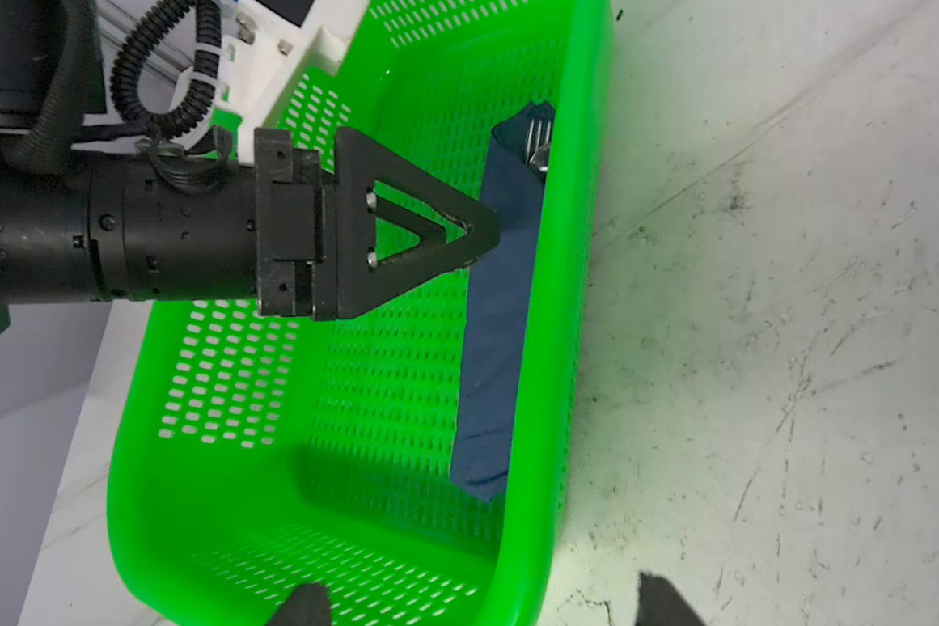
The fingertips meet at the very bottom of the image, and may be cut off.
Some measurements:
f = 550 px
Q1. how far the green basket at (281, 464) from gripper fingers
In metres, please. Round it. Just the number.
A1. 0.29

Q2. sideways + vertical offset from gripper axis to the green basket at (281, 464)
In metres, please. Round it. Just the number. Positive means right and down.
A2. -0.12, 0.16

